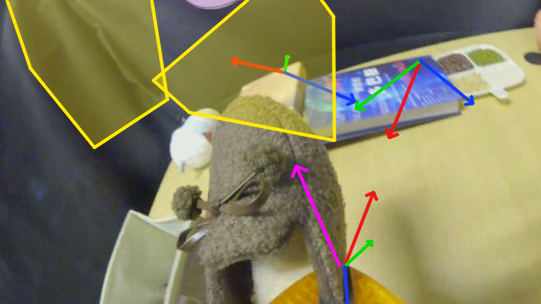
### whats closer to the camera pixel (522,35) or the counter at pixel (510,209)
The counter at pixel (510,209).

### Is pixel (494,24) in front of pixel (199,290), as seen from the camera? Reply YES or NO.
NO.

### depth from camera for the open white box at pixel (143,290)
Approximately 37.6 centimetres.

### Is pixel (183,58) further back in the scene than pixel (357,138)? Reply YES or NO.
YES.

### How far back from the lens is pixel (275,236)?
Approximately 11.6 centimetres.

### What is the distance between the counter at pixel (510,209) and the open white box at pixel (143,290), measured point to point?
Approximately 56.5 centimetres.

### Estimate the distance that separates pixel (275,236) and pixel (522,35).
Approximately 73.7 centimetres.

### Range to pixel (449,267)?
Approximately 24.8 centimetres.

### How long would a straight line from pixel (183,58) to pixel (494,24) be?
Approximately 93.2 centimetres.

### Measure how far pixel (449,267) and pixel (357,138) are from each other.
Approximately 29.2 centimetres.

